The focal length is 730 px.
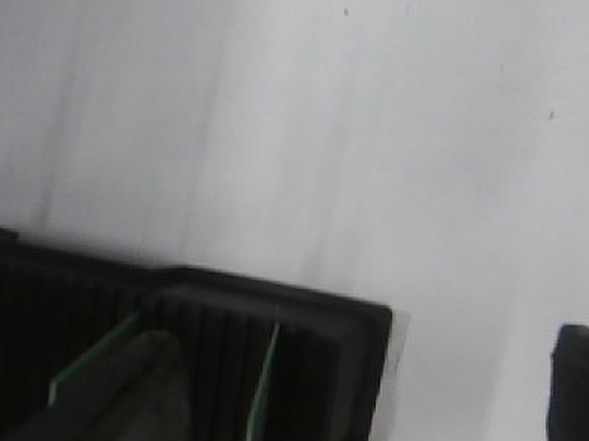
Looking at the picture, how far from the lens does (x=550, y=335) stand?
254 mm

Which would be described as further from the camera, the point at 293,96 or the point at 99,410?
the point at 293,96

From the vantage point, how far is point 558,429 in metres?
0.11

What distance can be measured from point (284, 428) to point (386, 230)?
0.268 feet

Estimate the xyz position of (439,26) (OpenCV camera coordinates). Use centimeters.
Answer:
(5.5, -7.4, 27.3)

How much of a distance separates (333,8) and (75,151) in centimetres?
13.3

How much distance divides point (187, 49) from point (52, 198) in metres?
0.09

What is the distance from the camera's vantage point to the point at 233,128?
30.7 centimetres

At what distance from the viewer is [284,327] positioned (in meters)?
0.26

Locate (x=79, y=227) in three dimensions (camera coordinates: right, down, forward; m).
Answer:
(-0.094, 0.003, 0.334)

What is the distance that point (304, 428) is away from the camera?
255 millimetres

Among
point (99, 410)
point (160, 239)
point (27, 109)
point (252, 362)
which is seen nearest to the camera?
point (99, 410)

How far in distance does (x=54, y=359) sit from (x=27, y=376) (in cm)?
1.5

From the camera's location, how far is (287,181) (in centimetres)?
29.6

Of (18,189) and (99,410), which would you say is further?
(18,189)

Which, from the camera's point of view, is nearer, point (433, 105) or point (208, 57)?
point (433, 105)

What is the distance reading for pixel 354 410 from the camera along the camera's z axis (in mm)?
267

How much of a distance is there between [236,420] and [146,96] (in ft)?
0.47

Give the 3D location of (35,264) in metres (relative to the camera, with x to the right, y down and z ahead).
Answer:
(-0.103, 0.017, 0.303)

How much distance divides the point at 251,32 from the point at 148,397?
0.23m

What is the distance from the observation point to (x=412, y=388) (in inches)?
10.74

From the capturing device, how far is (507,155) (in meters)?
0.26

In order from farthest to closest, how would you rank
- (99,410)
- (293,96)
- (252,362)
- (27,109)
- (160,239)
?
(27,109) → (160,239) → (293,96) → (252,362) → (99,410)
